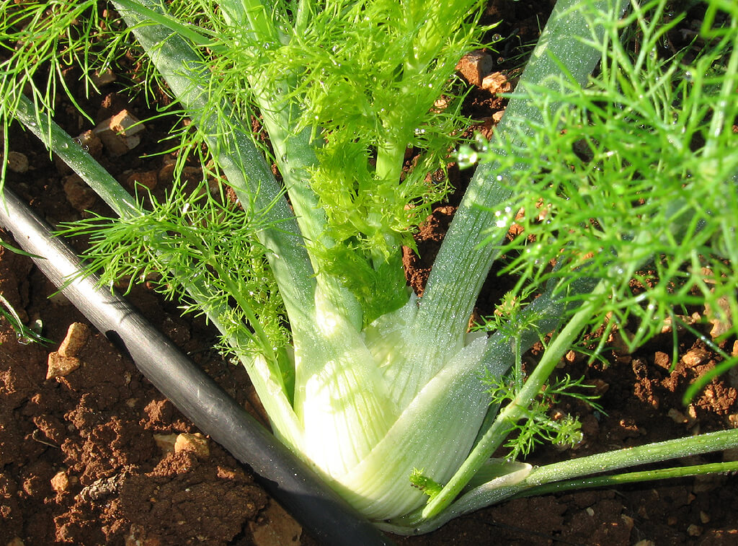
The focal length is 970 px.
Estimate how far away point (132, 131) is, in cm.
45.7
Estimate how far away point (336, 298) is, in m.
0.384
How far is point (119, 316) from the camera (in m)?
0.398
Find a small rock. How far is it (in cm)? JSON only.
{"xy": [119, 133], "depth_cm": 43.2}
